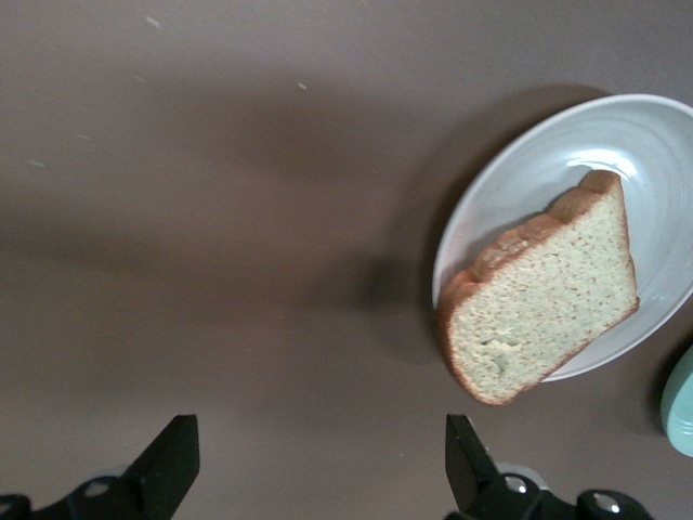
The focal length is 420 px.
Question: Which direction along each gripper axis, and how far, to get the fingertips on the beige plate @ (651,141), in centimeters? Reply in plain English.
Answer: Using the gripper's own axes, the move from the fingertips to the beige plate @ (651,141) is 19.2 centimeters to the right, 12.8 centimeters up and 9.9 centimeters forward.

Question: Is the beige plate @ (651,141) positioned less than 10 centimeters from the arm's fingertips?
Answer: No

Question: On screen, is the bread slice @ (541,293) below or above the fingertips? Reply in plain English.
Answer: The bread slice @ (541,293) appears above the fingertips in the picture.

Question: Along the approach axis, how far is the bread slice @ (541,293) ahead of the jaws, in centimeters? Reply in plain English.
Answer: The remaining forward travel before the fingers are even with the bread slice @ (541,293) is 9.3 centimeters.

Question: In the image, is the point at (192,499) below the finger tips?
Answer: Yes.

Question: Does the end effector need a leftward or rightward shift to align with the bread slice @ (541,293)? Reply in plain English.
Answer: Relative to the end effector, the bread slice @ (541,293) falls on the right.

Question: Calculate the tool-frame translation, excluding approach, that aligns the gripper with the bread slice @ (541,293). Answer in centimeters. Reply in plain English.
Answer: The alignment correction needed for the bread slice @ (541,293) in the gripper's frame is 12.6 centimeters to the right and 3.7 centimeters up.

